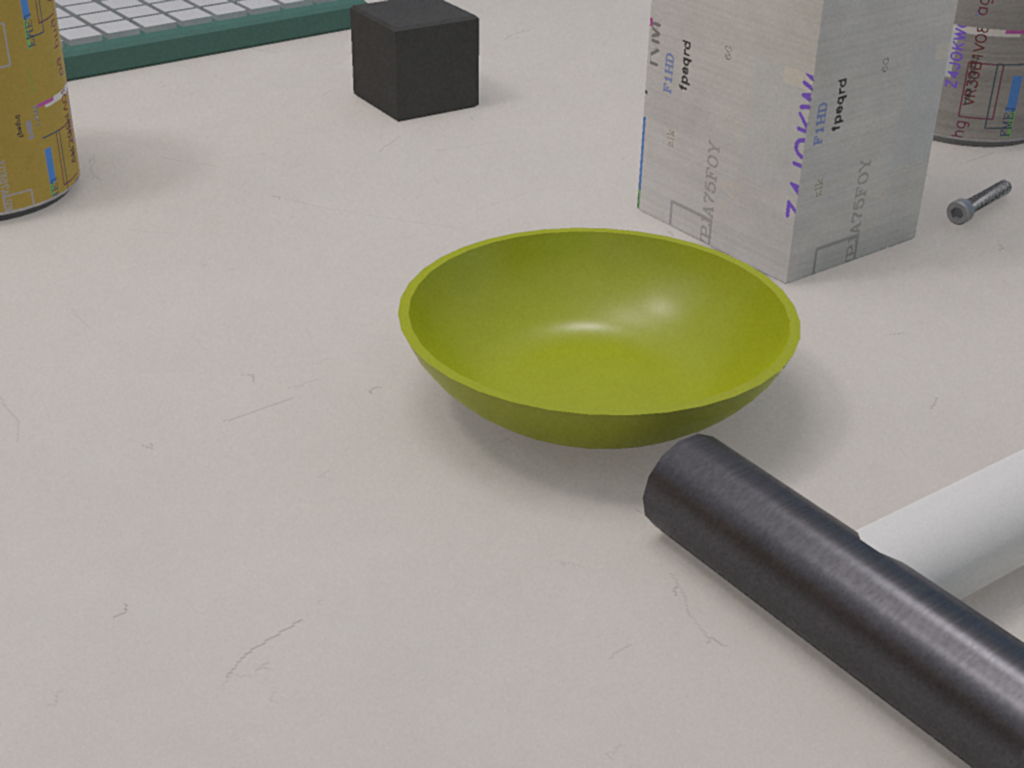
Prompt: What depth would a depth sensor at the camera report for the block at x=415, y=57?
Response: 596 mm

Prompt: what is distance of the bolt at x=976, y=202 to the camera
Response: 525 mm

Prompt: Compute the depth of point x=536, y=314 in camera coordinates.
Response: 435 mm

